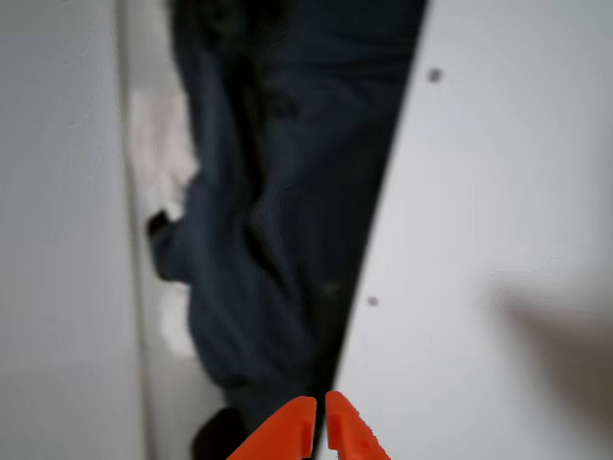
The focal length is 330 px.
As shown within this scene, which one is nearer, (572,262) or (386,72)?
(572,262)

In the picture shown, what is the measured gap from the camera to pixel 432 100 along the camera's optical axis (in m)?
0.202

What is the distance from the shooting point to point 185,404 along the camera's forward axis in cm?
108.8

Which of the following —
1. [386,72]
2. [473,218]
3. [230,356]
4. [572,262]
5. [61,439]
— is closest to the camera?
[572,262]

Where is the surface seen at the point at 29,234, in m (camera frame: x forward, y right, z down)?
(0.996, -0.828, -0.001)

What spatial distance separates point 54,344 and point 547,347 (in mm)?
1400

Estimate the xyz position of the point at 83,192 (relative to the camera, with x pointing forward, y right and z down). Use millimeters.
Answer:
(1040, -689, -133)

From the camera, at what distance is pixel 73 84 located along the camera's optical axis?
36.75 inches

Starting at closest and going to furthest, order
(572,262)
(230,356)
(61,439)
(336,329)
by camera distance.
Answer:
(572,262)
(336,329)
(230,356)
(61,439)

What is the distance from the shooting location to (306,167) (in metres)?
0.367

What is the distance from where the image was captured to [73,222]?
105.3 cm

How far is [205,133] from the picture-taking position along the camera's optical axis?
0.527 metres

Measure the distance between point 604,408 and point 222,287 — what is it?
0.453 metres

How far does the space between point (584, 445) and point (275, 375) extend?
1.516 feet

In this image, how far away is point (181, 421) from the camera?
1.051 m

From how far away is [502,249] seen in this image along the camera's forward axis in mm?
168

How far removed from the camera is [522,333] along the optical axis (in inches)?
6.35

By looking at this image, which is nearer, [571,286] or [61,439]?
[571,286]

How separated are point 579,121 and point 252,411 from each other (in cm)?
83.4

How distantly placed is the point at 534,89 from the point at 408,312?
0.146m

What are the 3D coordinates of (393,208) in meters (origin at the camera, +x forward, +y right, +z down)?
(0.236, 0.063, -0.019)

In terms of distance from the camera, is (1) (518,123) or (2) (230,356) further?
(2) (230,356)

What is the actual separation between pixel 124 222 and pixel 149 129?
1.098 ft
